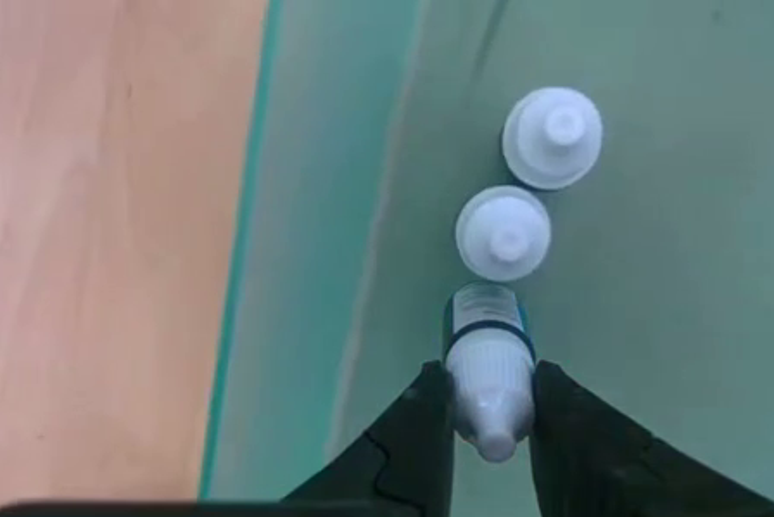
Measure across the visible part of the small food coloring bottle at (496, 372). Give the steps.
Physical size ≈ 1.5 cm
Endpoints: (450, 372), (532, 372)
Size in pixels = 532 − 450 = 82 px
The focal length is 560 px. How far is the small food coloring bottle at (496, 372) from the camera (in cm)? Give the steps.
Depth = focal length × physical size / size in pixels = 560 × 1.5 / 82 = 10.2 cm
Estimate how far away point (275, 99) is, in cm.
13.4
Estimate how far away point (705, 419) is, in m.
0.140
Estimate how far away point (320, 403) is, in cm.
14.9
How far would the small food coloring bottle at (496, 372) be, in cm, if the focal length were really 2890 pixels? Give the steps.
Depth = focal length × physical size / size in pixels = 2890 × 1.5 / 82 = 52.9 cm
